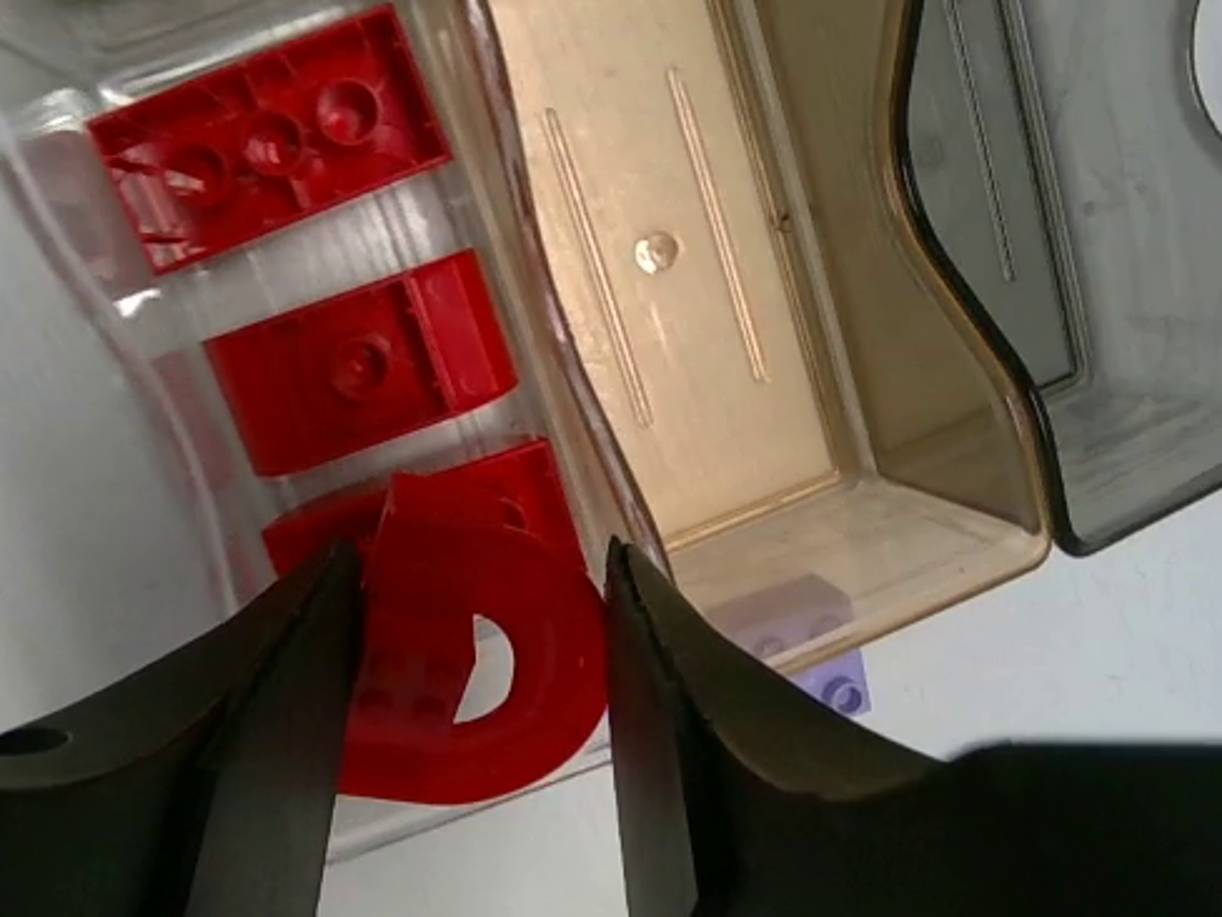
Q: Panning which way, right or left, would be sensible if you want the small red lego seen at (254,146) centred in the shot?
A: Left.
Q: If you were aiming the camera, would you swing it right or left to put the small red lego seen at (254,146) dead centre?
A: Left.
